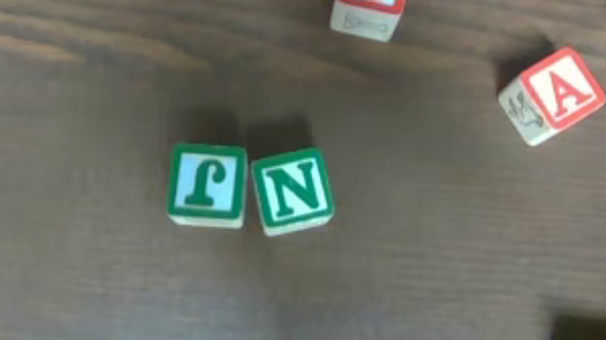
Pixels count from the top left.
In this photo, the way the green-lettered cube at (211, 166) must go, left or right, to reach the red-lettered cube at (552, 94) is right.
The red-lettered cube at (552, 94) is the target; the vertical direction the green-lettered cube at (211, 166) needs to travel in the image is up.
